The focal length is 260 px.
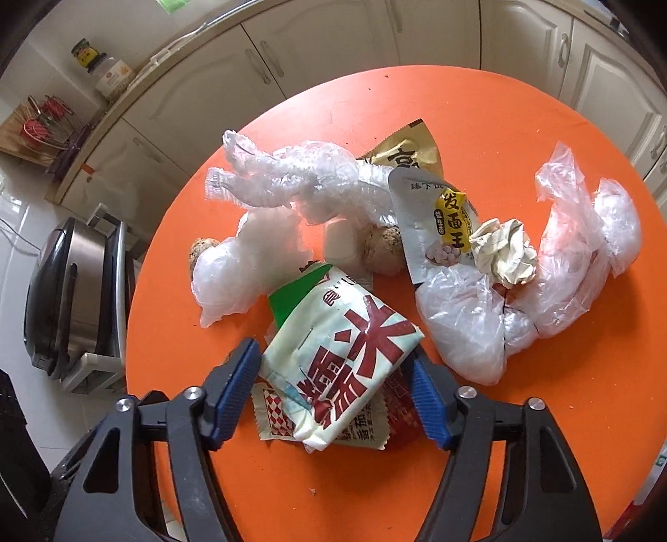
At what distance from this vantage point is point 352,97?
0.640ft

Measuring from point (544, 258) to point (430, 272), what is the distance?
0.195ft

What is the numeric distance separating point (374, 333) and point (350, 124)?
0.546 ft

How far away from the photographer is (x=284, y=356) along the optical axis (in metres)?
0.11

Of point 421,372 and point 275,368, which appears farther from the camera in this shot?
point 275,368

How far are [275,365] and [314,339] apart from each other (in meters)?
0.02

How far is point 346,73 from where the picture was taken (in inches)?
24.34

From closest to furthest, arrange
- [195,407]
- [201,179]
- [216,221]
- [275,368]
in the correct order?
1. [195,407]
2. [275,368]
3. [216,221]
4. [201,179]

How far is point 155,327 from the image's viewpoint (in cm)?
18.8

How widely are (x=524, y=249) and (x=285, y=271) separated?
0.392ft

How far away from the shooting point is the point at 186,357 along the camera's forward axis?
0.541ft

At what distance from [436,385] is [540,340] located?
0.07 m

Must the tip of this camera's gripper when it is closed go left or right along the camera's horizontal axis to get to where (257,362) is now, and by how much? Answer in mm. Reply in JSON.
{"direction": "left", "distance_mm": 33}

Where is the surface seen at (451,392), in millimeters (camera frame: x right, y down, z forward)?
(42, 40, 74)

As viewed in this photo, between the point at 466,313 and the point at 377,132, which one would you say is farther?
the point at 377,132

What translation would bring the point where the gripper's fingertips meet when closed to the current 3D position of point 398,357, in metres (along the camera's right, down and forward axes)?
(0.026, -0.004, -0.036)

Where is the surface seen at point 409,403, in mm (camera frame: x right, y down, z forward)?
(40, 63, 110)

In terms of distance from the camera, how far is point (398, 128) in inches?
6.51

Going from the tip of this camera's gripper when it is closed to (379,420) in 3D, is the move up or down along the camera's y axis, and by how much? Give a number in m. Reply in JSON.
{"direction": "down", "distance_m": 0.030}

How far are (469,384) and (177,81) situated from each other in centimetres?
81.4

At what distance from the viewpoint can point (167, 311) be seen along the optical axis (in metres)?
0.19

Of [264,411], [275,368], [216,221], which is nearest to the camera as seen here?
[275,368]

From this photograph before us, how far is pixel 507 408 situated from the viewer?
0.07 meters

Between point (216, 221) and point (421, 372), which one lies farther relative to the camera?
point (216, 221)

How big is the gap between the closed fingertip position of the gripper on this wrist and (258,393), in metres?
0.05

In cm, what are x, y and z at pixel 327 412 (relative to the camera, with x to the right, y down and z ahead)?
(0.0, 5.7, 9.5)

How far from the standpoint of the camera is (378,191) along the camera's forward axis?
0.378 ft
